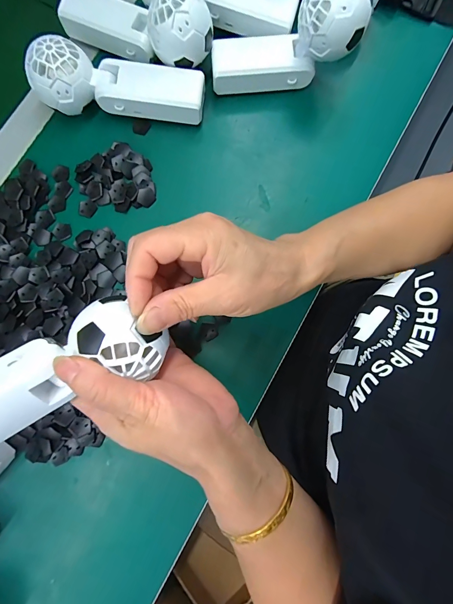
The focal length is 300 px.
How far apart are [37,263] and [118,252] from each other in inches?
3.16

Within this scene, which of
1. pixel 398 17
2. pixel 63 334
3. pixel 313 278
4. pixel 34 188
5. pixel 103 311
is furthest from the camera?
pixel 398 17

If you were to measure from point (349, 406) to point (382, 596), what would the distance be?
0.09 metres

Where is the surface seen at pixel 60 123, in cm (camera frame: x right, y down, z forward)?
(-18.1, -19.4, 32.8)

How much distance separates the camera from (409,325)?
21.1 cm

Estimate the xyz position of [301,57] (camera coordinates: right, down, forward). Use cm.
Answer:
(7.7, -25.1, 31.0)

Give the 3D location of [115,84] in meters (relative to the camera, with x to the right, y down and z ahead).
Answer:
(-0.110, -0.215, 0.298)

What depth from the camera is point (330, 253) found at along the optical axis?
0.21 meters

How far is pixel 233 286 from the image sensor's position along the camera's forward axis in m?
0.18

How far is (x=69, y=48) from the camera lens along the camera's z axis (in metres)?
0.28

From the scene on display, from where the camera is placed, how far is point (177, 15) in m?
0.27

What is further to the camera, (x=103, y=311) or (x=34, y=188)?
(x=34, y=188)

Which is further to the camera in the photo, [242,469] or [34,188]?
[34,188]

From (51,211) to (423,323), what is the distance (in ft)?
1.16

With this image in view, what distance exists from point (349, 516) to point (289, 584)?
7.1 cm

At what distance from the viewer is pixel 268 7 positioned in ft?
1.04

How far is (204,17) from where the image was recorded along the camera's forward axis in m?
0.29

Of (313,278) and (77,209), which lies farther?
(77,209)

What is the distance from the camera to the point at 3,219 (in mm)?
310

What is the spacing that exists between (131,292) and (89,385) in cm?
5.6

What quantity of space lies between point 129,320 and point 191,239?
0.202 feet

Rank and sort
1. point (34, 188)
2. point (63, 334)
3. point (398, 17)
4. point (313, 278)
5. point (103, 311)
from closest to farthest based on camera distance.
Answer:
point (103, 311), point (313, 278), point (63, 334), point (34, 188), point (398, 17)

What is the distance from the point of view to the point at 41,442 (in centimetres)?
27.8
